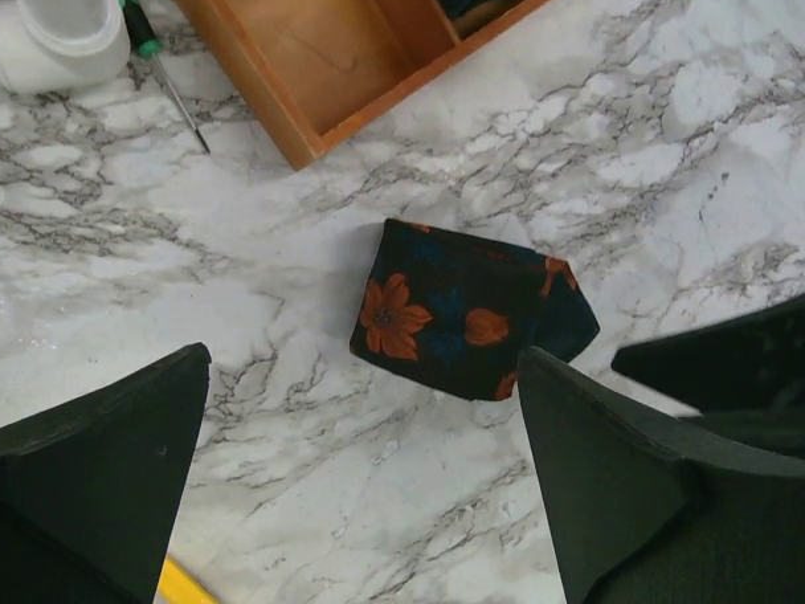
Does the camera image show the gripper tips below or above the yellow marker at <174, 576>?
above
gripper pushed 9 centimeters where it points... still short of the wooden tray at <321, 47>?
yep
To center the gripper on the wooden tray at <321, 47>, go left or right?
left
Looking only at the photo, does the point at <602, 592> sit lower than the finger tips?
yep
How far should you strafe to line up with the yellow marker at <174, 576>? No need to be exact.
left: 0.10 meters
